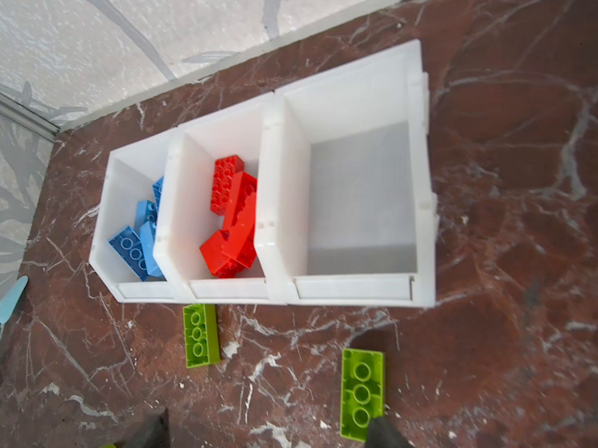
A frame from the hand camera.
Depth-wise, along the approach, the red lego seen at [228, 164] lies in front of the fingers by 309 millimeters.
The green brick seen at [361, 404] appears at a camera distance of 243 millimeters.
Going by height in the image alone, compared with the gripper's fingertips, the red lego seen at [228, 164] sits higher.
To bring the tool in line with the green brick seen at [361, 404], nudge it right.
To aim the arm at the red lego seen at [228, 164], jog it 37 millimeters to the left and 19 millimeters up.
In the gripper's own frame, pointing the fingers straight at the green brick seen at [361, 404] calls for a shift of 82 millimeters to the right and 121 millimeters down.
